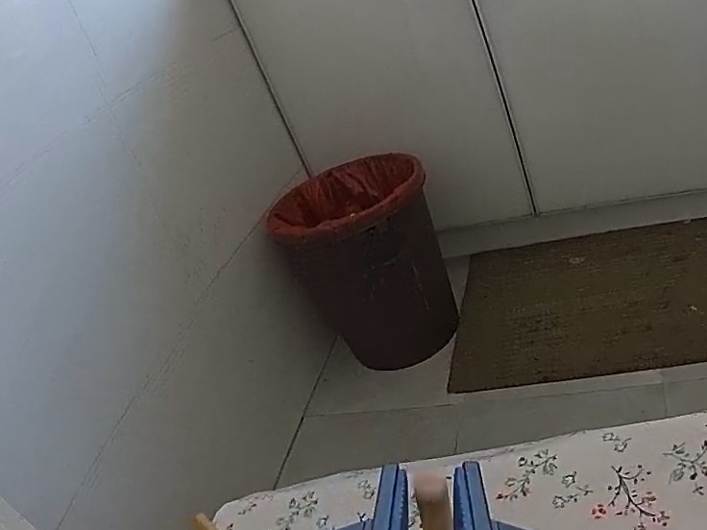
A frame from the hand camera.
Prompt: Let me know whether the brown waste bin exceeds 10 centimeters in width.
Response: Yes.

Prompt: longest dimension the brown waste bin
Response: 37 centimeters.

